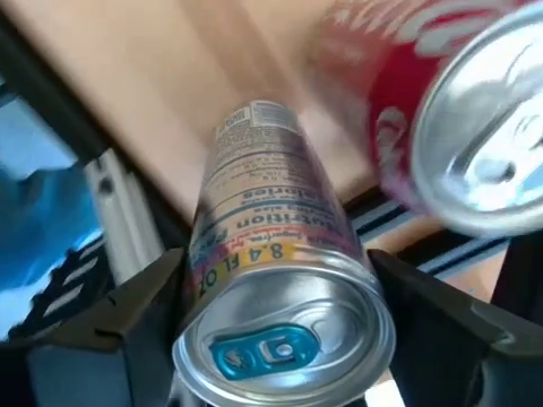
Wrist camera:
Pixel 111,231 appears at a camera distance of one hundred ninety-nine millimetres.
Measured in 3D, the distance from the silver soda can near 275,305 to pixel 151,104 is one hundred fifty-four millimetres.
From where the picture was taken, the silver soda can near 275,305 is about eighty-two millimetres away.
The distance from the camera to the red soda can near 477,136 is eighty-six millimetres.
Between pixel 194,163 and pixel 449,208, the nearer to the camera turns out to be pixel 449,208.
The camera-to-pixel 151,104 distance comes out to one hundred ninety-seven millimetres.
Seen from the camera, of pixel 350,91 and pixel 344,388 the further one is pixel 350,91.
